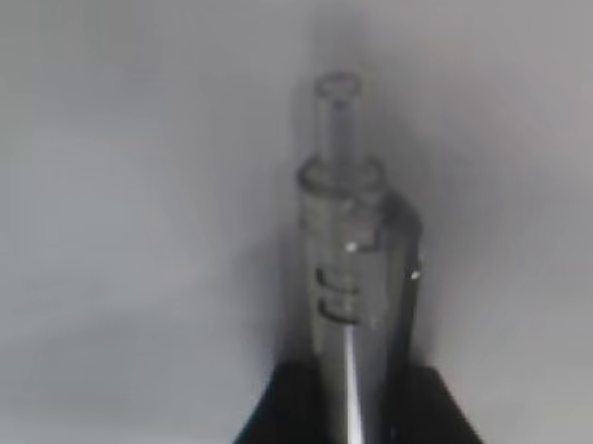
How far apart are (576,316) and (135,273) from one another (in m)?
0.063

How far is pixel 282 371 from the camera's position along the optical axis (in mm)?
114

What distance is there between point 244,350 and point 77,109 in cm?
4.2

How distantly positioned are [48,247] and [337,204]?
37 millimetres

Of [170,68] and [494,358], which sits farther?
[494,358]

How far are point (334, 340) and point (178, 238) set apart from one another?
0.080ft

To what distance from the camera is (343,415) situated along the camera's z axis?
0.361ft

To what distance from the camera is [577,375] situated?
0.121 metres

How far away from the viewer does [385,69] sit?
0.090 metres

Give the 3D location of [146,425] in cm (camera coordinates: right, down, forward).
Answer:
(-2.2, 3.0, 12.0)

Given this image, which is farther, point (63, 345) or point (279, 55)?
point (63, 345)

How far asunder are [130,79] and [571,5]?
0.164 feet

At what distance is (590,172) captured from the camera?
0.100 meters

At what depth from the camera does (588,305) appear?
0.113 meters

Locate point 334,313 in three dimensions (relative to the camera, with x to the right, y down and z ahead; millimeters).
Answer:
(5, 12, 103)

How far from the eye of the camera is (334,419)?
110 mm

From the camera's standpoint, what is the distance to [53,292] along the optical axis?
105mm

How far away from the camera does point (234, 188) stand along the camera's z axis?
3.83 inches

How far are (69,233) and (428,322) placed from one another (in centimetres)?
5.1

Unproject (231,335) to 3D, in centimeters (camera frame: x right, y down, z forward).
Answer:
(-0.9, 1.6, 11.1)
